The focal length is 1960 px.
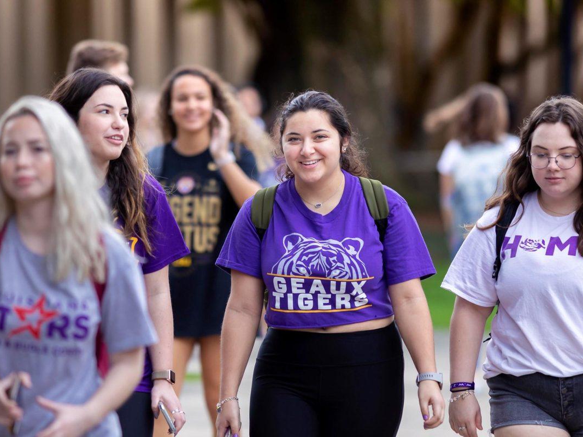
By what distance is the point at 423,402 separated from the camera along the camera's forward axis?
25.0 feet

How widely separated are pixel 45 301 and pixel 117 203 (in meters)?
2.32

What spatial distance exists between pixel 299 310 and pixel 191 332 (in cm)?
299

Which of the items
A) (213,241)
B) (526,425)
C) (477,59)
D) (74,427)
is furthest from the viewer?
(477,59)

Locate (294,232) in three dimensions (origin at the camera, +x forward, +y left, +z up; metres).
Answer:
(7.75, -0.01, -0.06)

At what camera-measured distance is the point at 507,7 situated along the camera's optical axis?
3691cm

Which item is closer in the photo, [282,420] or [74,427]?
[74,427]

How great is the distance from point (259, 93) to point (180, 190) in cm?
2123

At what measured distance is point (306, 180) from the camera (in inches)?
306

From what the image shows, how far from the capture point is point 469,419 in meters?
7.77

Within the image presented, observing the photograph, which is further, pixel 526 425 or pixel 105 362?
pixel 526 425

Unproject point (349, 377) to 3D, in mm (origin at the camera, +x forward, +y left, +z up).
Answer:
(7668, -229, -624)

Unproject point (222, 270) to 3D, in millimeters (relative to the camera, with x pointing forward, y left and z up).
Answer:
(10929, 388, -292)

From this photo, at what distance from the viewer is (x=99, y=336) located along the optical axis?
556 cm

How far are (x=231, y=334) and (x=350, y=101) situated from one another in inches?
899

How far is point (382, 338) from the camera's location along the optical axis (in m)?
7.79

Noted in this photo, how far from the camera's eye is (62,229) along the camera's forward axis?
211 inches

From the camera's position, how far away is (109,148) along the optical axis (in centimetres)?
769

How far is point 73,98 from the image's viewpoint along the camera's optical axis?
7.73 meters

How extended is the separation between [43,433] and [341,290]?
2531 mm

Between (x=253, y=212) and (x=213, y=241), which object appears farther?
(x=213, y=241)

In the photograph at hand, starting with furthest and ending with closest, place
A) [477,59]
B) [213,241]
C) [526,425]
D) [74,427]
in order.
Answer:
[477,59], [213,241], [526,425], [74,427]

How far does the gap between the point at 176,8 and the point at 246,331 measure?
39.7 m
